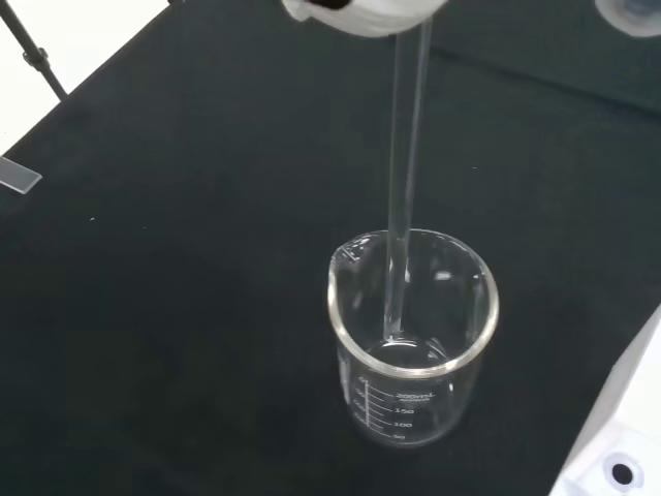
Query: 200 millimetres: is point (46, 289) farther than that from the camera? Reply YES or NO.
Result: YES
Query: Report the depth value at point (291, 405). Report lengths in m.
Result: 0.330
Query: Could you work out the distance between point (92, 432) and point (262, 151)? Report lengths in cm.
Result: 21.0
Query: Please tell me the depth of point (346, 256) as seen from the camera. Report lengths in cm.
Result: 26.9
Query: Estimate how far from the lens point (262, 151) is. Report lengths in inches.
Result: 17.2
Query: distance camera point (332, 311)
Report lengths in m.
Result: 0.248
